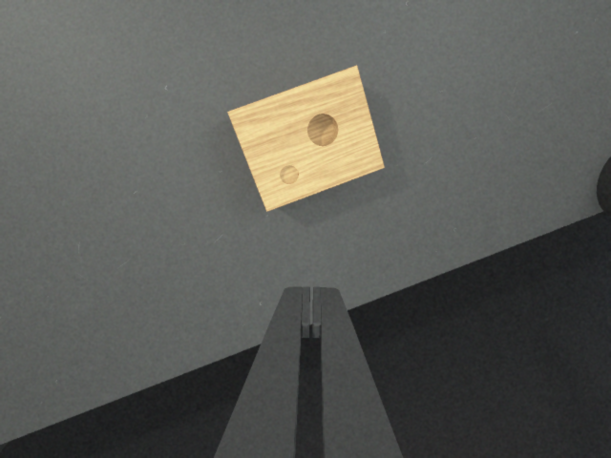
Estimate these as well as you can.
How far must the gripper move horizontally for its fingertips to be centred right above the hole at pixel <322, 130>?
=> 6 cm.
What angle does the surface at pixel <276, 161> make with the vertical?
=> 90°.
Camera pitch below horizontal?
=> 72°.
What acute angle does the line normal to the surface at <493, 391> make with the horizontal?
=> 0°.
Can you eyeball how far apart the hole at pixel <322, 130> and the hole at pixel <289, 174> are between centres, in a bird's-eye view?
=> 5 cm.
